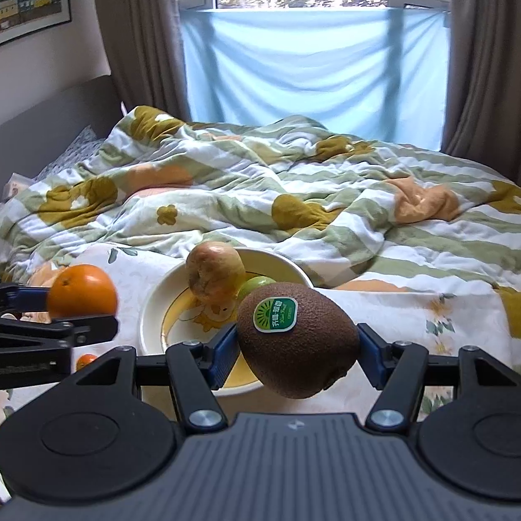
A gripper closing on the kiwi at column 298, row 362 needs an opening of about 4.4 centimetres.
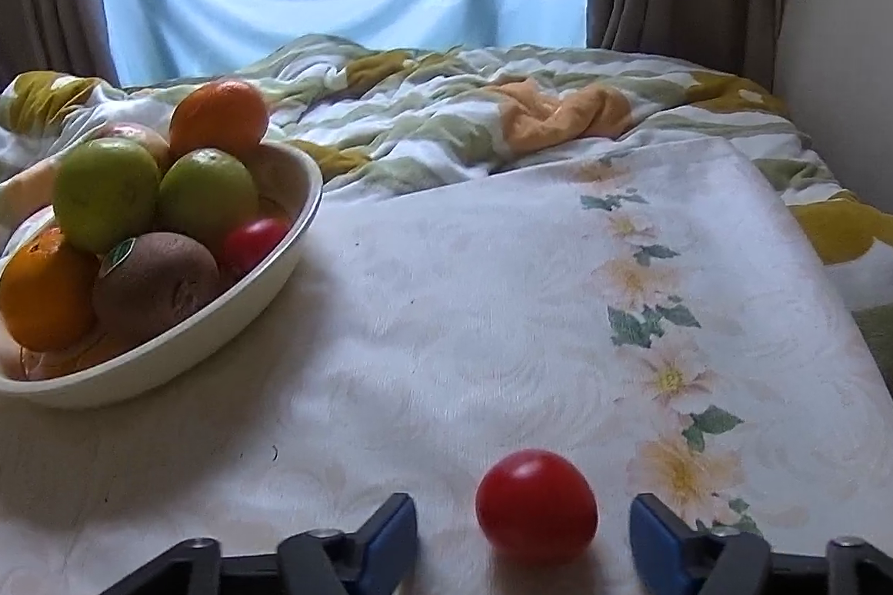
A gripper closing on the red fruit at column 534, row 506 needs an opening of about 2.8 centimetres.
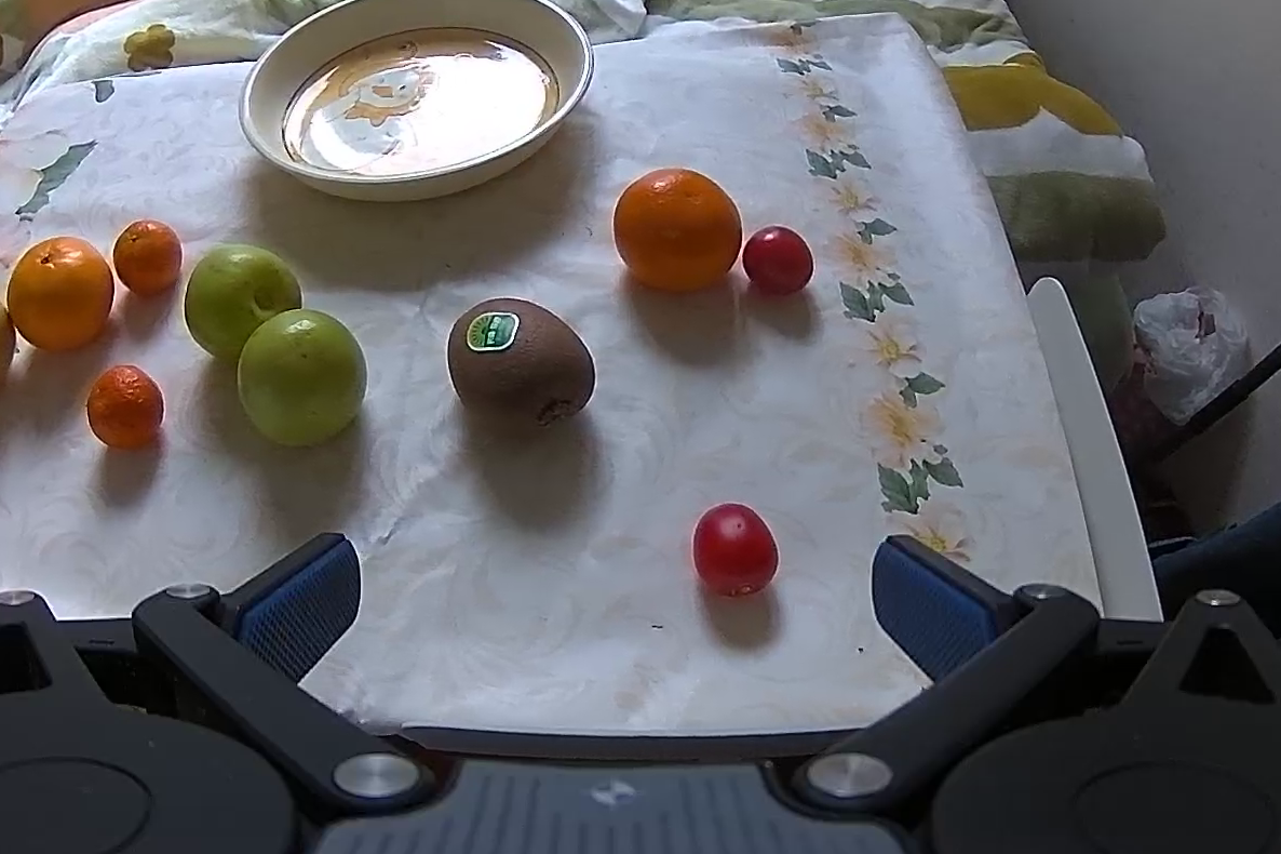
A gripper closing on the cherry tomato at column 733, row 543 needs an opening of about 2.9 centimetres.
